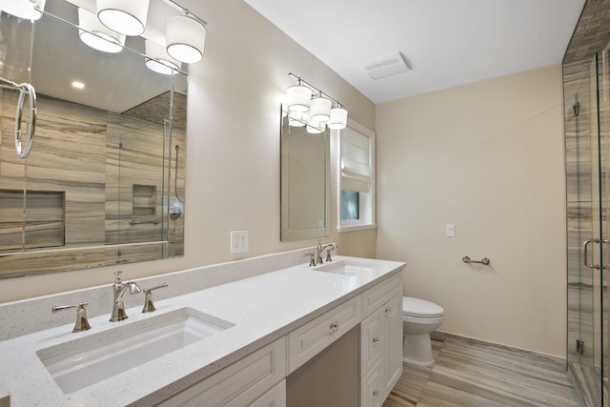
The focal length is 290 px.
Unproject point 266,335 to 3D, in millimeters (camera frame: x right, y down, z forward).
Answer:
(-113, 389, 850)

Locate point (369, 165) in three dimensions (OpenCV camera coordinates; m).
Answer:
(0.66, -0.39, 2.97)

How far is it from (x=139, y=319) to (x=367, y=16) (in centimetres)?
193

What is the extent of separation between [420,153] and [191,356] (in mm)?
2692

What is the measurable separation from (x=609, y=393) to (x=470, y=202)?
1.52m

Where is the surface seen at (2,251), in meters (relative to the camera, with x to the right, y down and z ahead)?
(-0.88, 0.14, 0.84)

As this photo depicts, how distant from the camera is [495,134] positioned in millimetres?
2496

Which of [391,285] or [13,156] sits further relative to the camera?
[391,285]

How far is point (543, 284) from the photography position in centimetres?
228

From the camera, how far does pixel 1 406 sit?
522 millimetres

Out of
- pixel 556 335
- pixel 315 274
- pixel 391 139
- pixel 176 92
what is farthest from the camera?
pixel 391 139

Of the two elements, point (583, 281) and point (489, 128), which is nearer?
point (583, 281)

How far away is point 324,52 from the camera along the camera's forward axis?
7.01ft

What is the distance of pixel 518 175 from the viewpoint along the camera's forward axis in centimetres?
239

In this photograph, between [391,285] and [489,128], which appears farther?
[489,128]

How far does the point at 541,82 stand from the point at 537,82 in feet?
0.10

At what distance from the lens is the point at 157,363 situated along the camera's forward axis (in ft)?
2.29

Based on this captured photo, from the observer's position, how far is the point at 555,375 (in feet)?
6.79

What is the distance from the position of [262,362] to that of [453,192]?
242 centimetres

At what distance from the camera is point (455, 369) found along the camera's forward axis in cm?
214

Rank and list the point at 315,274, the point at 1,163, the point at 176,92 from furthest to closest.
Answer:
the point at 315,274 → the point at 176,92 → the point at 1,163

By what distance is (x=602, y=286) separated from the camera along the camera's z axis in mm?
1522

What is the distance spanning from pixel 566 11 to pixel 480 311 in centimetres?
221
